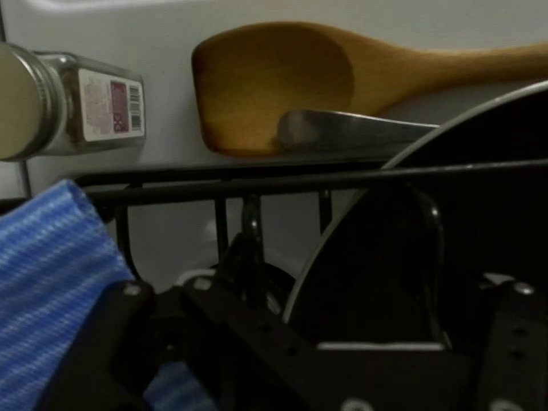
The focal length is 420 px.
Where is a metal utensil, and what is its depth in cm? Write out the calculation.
Position in the image: (313, 130)
Opposite edges: (356, 149), (358, 115)
Apparent size = sqrt((358 - 356)^2 + (149 - 115)^2) = 34 px
Real size ≈ 1.8 cm
Distance from the camera = focal length * real size / apparent size = 420 * 1.8 / 34 = 22.2 cm
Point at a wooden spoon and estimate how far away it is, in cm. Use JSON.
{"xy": [278, 67], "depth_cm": 22.4}
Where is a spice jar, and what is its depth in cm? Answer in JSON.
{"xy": [27, 103], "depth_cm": 15.0}
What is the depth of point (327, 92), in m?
0.22
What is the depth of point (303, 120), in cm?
22.2
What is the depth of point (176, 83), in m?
0.24
